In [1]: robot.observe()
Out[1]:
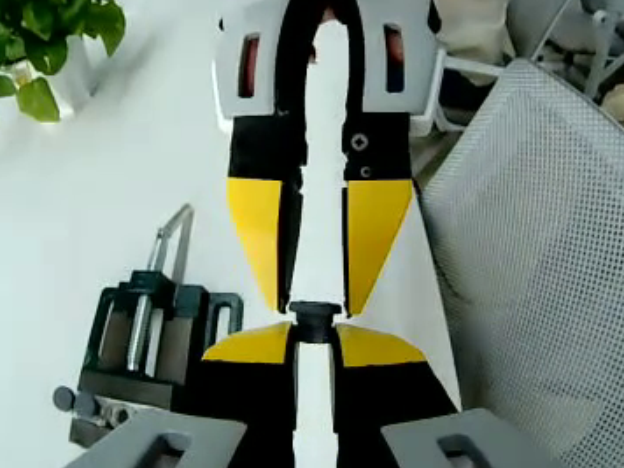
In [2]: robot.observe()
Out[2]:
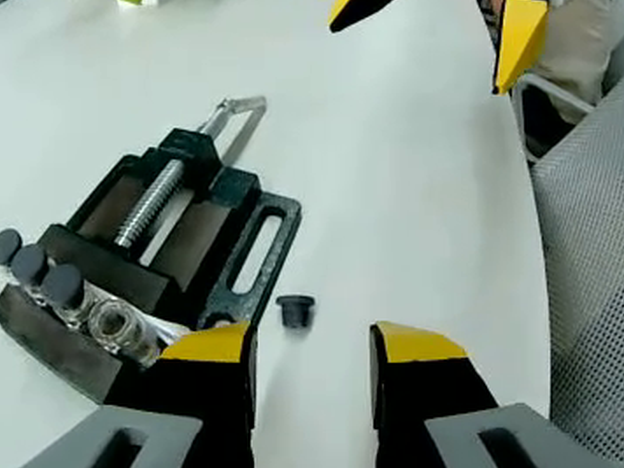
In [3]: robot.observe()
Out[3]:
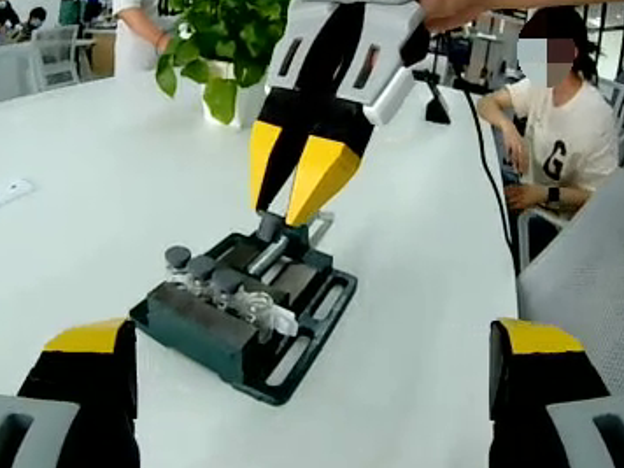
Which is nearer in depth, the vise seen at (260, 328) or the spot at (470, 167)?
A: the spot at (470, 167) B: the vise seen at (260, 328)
B: the vise seen at (260, 328)

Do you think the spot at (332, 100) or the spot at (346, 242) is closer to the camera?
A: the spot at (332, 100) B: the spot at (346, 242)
A: the spot at (332, 100)

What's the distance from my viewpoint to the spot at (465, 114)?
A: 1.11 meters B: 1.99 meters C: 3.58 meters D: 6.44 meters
A: 1.11 meters

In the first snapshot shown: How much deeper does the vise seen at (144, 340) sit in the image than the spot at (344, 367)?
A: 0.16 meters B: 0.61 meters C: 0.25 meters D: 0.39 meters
A: 0.16 meters

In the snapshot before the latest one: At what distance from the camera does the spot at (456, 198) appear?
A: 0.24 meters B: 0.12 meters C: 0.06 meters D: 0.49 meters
A: 0.24 meters

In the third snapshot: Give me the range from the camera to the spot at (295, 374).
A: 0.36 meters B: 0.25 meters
B: 0.25 meters

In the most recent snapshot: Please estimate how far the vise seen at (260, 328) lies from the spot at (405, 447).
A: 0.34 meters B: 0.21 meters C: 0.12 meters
C: 0.12 meters

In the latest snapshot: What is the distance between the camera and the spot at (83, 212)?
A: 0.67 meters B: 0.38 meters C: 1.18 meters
B: 0.38 meters

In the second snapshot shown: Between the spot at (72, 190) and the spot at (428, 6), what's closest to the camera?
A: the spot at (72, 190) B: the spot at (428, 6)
A: the spot at (72, 190)

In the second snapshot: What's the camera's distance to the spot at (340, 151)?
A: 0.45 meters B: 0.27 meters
B: 0.27 meters

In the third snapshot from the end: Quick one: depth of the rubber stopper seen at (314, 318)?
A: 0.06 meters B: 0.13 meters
B: 0.13 meters

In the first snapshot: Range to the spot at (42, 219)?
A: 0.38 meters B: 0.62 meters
A: 0.38 meters

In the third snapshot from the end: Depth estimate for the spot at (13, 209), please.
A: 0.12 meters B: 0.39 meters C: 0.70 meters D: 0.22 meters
B: 0.39 meters

